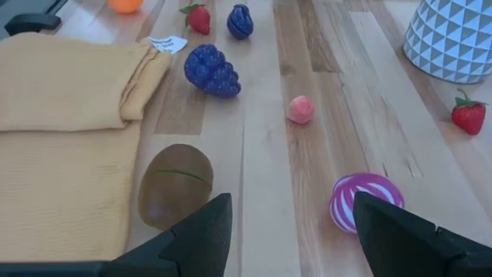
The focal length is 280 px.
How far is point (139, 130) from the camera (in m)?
0.262
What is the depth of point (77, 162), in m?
0.236
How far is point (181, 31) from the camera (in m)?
0.395
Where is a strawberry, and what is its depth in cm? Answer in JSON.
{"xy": [197, 17], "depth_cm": 38.0}
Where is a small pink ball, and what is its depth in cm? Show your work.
Position in the image: (301, 108)
Edges: (298, 124), (303, 96)
Apparent span = sqrt((303 - 298)^2 + (124 - 96)^2) = 28 px
Physical span: about 3.0 cm
Depth = focal length * physical span / apparent span = 280 * 3.0 / 28 = 30.0 cm
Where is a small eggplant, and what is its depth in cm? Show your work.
Position in the image: (239, 20)
Edges: (228, 26), (251, 18)
Apparent span = sqrt((251 - 228)^2 + (26 - 18)^2) = 24 px
Physical span: about 3.5 cm
Depth = focal length * physical span / apparent span = 280 * 3.5 / 24 = 40.8 cm
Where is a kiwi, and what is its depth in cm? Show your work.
Position in the image: (175, 184)
Edges: (138, 207), (209, 160)
Apparent span = sqrt((209 - 138)^2 + (207 - 160)^2) = 85 px
Physical span: about 6.0 cm
Depth = focal length * physical span / apparent span = 280 * 6.0 / 85 = 19.8 cm
